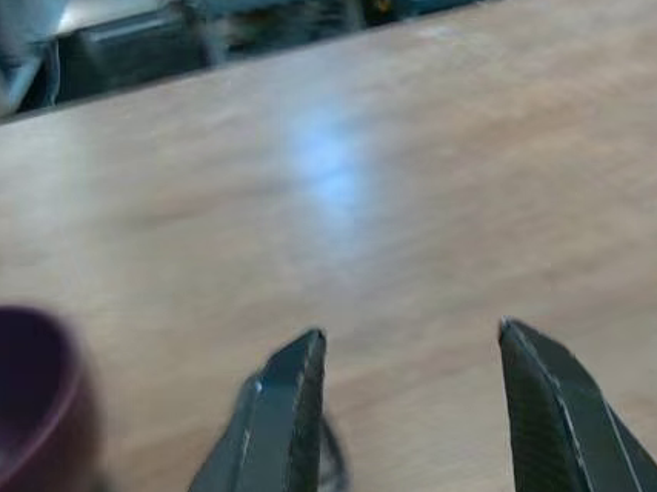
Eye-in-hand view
How do the surface at (42,120) and the surface at (633,79) compare, which is closer to the camera?
The surface at (633,79), by the look of it.

Quick one: depth of the surface at (439,82)?
Estimated at 0.481 meters.

Which one is closer to the lens, the surface at (163,280) or the surface at (345,403), in this image?
The surface at (345,403), it seems.

Depth estimate for the surface at (168,475), please.
The depth is 0.236 meters.

Distance from the surface at (345,403) to the surface at (582,369)?
My estimate is 0.172 meters.

